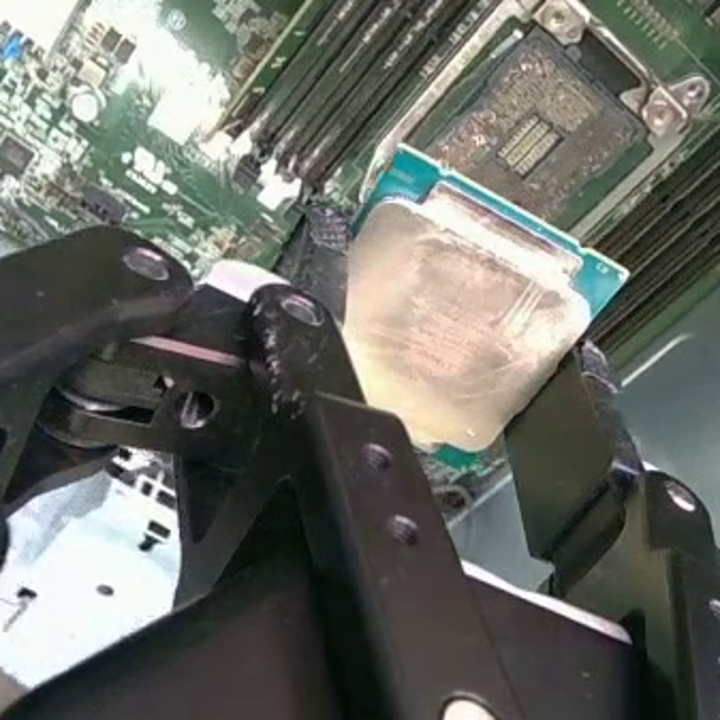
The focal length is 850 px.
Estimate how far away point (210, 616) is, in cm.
6.9
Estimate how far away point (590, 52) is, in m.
0.26
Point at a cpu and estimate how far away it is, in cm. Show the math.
Pixel: (458, 321)
Opposite edges: (348, 253), (548, 372)
Span in pixels = √((548 − 348)² + (372 − 253)²) = 233 px
Real span ≈ 4.1 cm
Distance = focal length × real span / span in pixels = 850 × 4.1 / 233 = 15.0 cm
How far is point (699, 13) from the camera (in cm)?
25.5
